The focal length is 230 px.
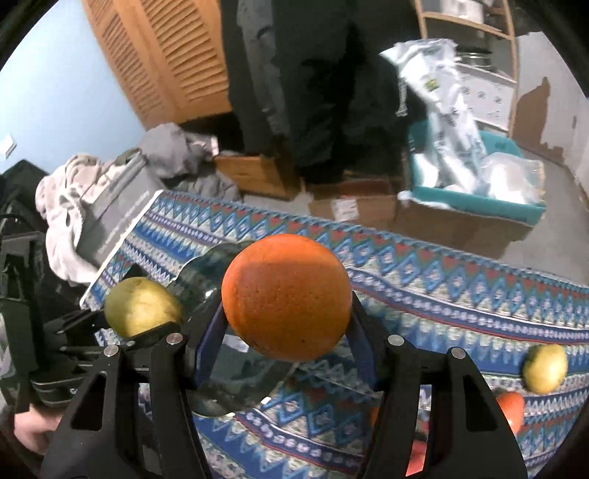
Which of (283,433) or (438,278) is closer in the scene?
(283,433)

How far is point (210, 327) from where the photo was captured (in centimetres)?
8.3

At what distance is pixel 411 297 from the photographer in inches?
9.53

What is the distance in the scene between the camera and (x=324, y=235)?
1.089 ft

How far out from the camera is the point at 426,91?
0.295m

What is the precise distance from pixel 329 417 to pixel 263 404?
0.077 meters

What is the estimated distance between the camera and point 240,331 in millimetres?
93

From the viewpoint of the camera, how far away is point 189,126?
0.888 metres

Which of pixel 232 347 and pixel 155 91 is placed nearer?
pixel 232 347

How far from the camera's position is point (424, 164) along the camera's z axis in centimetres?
43.4

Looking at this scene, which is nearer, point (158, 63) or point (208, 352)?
point (208, 352)

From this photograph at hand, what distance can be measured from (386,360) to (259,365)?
8.42 inches

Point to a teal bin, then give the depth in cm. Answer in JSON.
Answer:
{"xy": [475, 199], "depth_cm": 31.7}

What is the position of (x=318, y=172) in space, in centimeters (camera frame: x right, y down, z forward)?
(12.3, -23.7, 79.7)

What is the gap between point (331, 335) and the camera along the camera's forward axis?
3.57 inches

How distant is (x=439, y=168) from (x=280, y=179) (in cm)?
57.0

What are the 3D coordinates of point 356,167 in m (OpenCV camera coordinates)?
(0.263, -0.259, 0.776)

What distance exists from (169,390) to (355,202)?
2.192ft
